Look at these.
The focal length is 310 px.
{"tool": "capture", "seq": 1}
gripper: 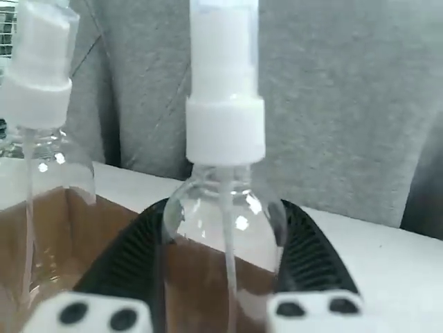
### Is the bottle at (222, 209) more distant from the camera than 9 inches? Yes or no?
No

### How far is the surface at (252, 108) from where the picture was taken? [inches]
~4.0 inches

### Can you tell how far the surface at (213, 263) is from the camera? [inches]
~4.4 inches

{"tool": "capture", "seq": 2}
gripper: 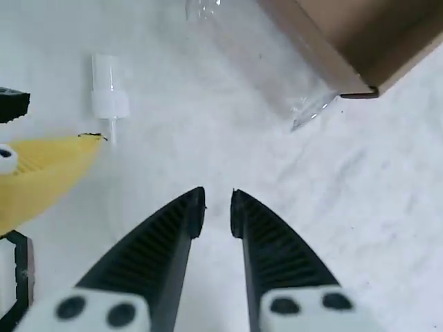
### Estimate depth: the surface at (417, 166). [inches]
~8.6 inches

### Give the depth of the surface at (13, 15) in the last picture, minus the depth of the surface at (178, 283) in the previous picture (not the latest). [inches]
3.6 inches

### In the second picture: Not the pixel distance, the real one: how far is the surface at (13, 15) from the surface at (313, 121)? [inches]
~8.5 inches

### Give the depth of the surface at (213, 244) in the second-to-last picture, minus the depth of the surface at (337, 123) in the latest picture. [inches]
-4.2 inches

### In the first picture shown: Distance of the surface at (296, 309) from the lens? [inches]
~3.0 inches

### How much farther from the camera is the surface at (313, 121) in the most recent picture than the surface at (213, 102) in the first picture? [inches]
4.8 inches

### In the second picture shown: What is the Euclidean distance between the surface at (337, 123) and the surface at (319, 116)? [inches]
~0.5 inches

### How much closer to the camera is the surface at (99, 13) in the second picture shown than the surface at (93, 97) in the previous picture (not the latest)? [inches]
6.6 inches

